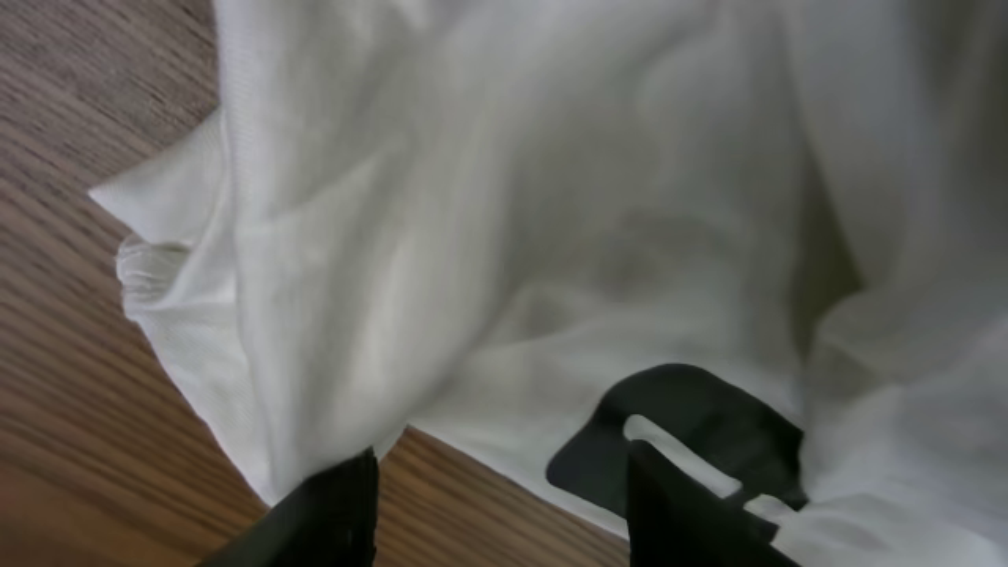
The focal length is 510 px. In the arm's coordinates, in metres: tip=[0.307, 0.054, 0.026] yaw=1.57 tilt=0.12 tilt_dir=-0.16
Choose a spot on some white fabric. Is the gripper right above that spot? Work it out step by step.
White fabric: pixel (492, 207)
Spot straight below the gripper: (504, 341)
Offset right in the picture ≈ -0.003 m
Offset up in the picture ≈ 0.036 m
Picture right, in the arm's axes = (cos(yaw), sin(yaw)) = (cos(1.57), sin(1.57)) = (0.001, 1.000)
Picture up, in the arm's axes = (-sin(yaw), cos(yaw)) = (-1.000, 0.001)
Move = offset right × picture right + offset up × picture up = -0.003 × (0.001, 1.000) + 0.036 × (-1.000, 0.001) = (-0.036, -0.003) m
Target = tip + move = (0.307, 0.054) + (-0.036, -0.003) = (0.271, 0.051) m
Distance to move = √((-0.036)² + (-0.003)²) = 0.036 m
Lined up (within 0.02 m)? 0.036 ≥ 0.02, so no
